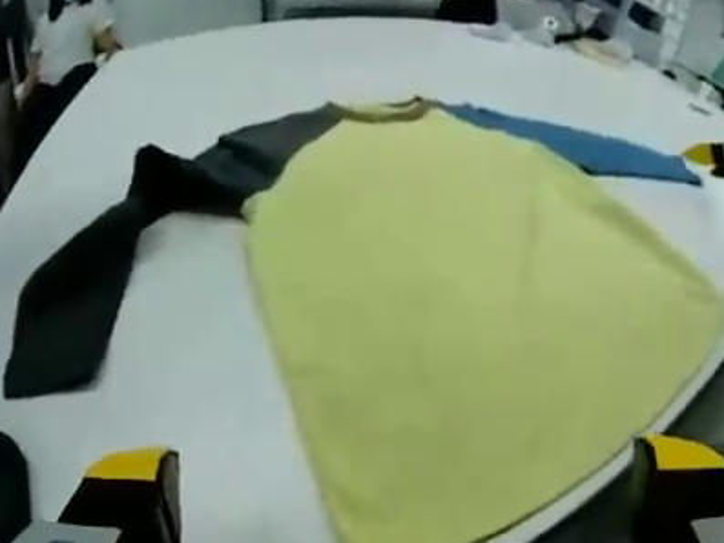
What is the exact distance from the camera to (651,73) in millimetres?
1207

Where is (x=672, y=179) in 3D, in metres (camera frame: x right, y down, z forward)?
(0.434, -0.133, 0.408)

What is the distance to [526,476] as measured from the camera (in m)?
0.160

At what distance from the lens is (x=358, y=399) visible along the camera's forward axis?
0.190m

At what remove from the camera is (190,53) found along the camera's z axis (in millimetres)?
680

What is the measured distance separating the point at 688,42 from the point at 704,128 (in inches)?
170.67

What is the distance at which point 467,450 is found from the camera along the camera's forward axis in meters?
0.171

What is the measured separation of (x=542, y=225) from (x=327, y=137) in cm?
22.5

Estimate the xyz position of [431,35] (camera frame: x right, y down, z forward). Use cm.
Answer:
(16.5, -61.2, 85.8)

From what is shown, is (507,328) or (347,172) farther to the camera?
(347,172)

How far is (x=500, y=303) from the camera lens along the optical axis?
0.238 meters

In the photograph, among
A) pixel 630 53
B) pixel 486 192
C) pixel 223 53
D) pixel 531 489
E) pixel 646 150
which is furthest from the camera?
pixel 630 53

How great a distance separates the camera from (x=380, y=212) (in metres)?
0.294

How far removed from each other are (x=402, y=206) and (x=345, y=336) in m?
0.129

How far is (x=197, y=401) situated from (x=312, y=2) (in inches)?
86.69

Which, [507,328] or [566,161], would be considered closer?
[507,328]

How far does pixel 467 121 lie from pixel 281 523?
0.443 metres

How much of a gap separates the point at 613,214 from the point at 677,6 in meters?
4.996

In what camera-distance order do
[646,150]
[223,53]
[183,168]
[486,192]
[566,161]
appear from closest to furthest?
[183,168]
[486,192]
[566,161]
[646,150]
[223,53]

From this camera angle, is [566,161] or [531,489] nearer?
[531,489]

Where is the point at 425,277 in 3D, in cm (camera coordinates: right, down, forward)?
(4.1, 0.4, 25.0)

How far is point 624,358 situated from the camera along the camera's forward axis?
0.682ft

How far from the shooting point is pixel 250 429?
0.178 metres
